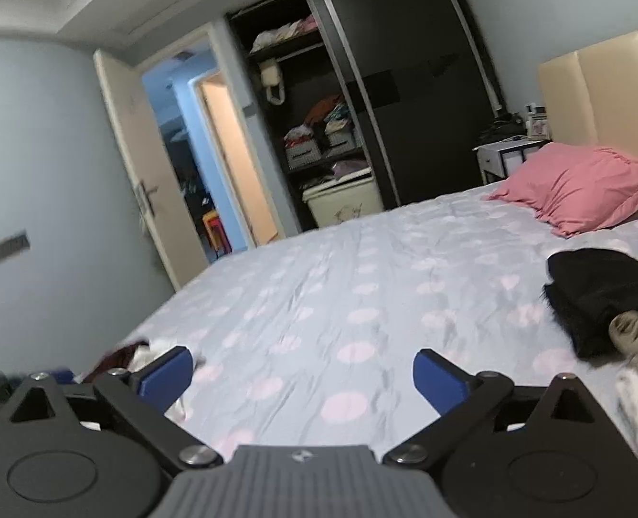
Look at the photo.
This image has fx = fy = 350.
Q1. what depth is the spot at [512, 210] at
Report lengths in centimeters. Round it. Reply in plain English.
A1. In camera coordinates, the spot at [512, 210] has a depth of 112cm.

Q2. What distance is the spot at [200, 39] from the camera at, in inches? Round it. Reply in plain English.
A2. The distance from the camera to the spot at [200, 39] is 93in.

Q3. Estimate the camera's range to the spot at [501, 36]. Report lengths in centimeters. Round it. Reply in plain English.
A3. The spot at [501, 36] sits 173cm from the camera.

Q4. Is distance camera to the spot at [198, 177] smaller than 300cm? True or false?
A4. false

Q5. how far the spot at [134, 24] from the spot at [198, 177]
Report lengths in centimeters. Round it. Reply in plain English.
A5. The spot at [134, 24] and the spot at [198, 177] are 236cm apart.

